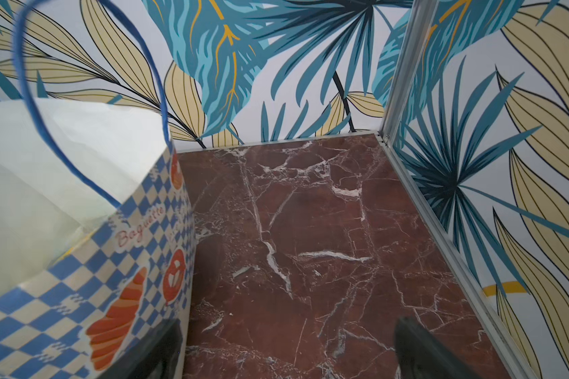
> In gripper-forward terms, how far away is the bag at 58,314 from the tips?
about 30 millimetres
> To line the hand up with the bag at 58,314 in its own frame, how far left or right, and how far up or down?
138 millimetres to the left / 32 millimetres down
